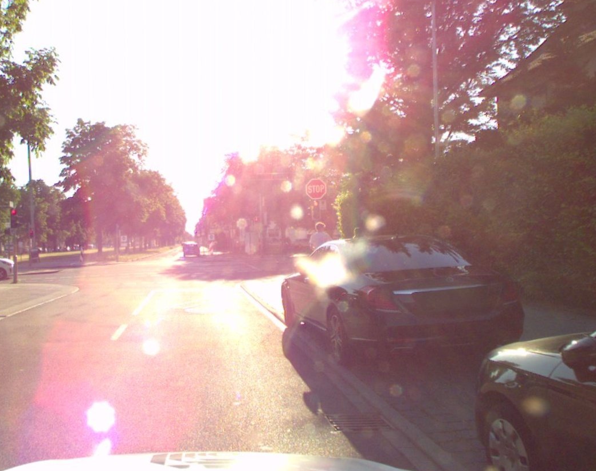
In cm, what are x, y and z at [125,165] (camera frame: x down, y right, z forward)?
(-664, -1681, 5138)

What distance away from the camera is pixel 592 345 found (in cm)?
286

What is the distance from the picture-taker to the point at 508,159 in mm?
10835

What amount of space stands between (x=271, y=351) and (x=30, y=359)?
10.4ft

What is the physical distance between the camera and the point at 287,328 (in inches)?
375

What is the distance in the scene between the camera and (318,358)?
7.27 metres

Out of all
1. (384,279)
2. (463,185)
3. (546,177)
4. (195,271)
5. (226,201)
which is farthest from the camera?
(226,201)

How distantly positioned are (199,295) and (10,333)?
24.5 feet

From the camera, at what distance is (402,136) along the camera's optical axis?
19.7 meters

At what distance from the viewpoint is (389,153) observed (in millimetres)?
19915

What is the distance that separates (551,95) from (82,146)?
143 ft

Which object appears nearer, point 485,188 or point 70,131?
point 485,188

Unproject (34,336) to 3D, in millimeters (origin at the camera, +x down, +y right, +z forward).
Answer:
(1571, -4131, 8059)

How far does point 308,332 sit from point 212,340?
1634 millimetres

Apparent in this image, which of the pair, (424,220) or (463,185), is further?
(424,220)

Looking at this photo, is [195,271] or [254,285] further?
[195,271]

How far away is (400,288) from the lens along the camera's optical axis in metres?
6.18

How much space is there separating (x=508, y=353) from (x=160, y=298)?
12229mm

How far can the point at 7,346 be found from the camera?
710 centimetres

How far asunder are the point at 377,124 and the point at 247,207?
3371cm

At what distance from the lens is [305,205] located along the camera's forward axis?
49.3 metres

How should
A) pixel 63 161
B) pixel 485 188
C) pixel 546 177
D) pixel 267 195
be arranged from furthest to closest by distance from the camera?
pixel 63 161 → pixel 267 195 → pixel 485 188 → pixel 546 177

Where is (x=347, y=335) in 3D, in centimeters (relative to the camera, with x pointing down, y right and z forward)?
(115, 51, 667)
